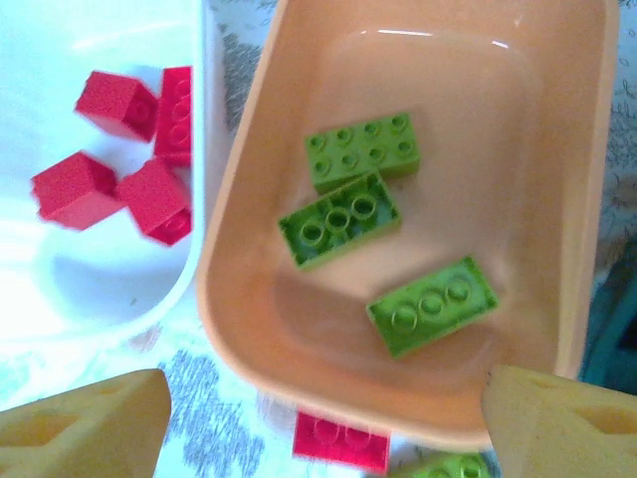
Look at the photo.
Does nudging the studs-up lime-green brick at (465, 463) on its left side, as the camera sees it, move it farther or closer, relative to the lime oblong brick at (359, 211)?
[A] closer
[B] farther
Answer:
B
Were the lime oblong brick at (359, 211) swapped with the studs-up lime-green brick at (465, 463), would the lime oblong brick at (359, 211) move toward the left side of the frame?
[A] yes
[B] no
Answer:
B
